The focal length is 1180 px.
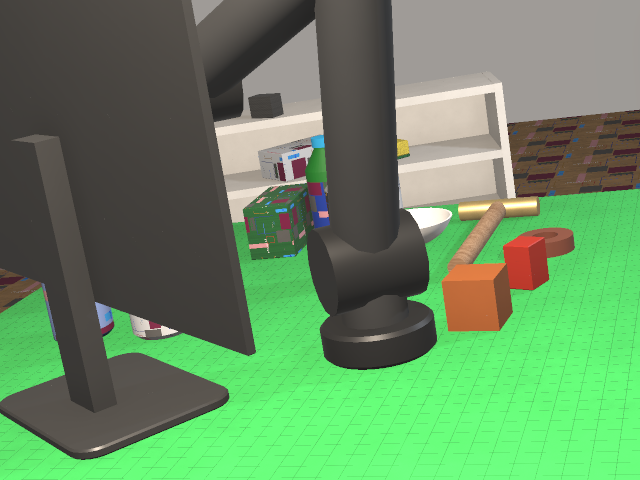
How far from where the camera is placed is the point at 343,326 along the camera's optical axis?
3.962 feet

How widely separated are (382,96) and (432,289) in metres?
0.37

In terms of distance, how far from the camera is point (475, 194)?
2.69 meters

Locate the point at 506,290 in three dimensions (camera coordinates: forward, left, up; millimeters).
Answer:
(1252, -197, -53)

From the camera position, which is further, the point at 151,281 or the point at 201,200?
the point at 151,281

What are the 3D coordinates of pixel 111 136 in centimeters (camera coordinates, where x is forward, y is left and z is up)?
(101.3, 17.8, 8.9)

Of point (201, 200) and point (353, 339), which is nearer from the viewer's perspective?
point (201, 200)

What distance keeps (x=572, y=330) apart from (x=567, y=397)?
166 millimetres

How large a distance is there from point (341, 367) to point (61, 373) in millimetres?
332

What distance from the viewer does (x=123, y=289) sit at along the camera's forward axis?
3.549ft

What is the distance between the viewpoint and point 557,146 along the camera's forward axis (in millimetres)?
5171

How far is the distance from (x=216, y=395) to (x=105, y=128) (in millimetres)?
291

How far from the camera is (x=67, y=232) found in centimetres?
111.6

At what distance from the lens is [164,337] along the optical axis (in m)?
1.37

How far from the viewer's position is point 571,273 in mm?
1368

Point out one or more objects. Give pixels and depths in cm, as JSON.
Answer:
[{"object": "block", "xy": [526, 262], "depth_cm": 132.4}, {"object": "box", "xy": [279, 222], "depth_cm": 162.5}]

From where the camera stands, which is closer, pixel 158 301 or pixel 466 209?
pixel 158 301

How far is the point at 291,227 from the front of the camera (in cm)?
162.5
